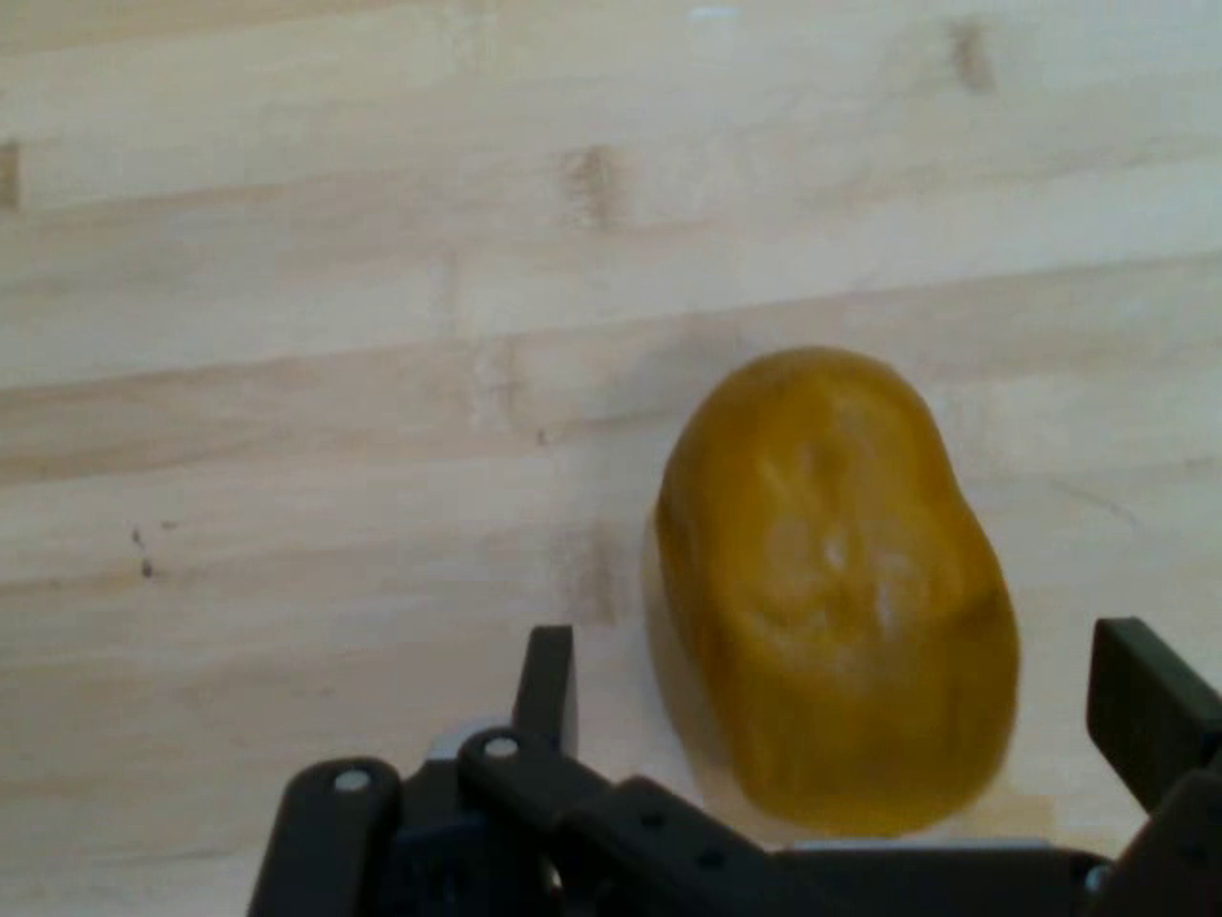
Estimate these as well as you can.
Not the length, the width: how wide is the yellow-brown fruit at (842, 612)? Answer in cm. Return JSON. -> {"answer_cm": 5.8}
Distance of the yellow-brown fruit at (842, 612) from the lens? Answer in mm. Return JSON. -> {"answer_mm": 200}
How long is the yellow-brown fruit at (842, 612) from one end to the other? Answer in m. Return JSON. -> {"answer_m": 0.090}
